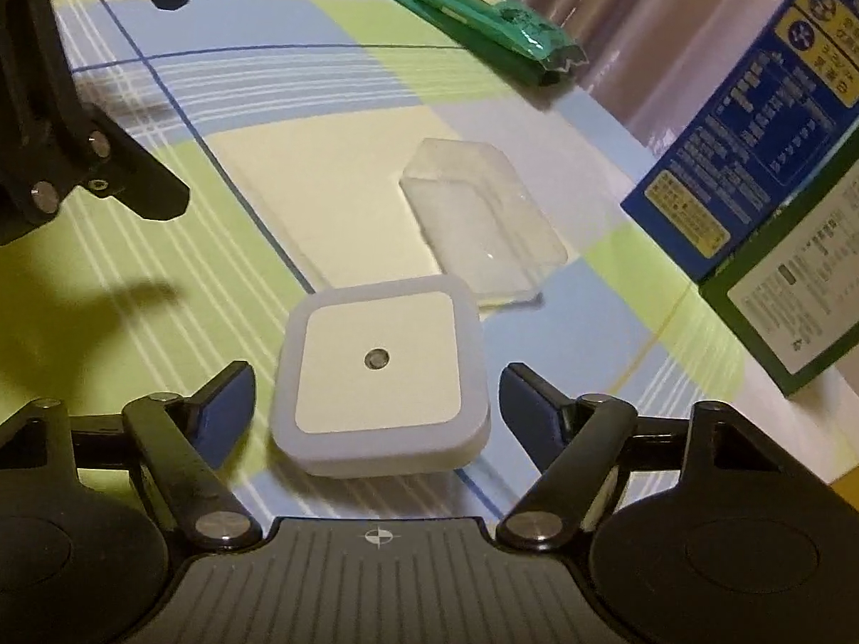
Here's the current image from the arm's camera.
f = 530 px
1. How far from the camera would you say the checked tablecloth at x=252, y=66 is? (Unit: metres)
Around 0.284 m.
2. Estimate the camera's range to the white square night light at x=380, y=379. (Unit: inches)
Depth: 5.1 in.
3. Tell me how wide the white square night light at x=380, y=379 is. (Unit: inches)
I'd say 2.1 in.
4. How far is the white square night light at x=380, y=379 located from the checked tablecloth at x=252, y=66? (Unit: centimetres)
approx 21.7 cm
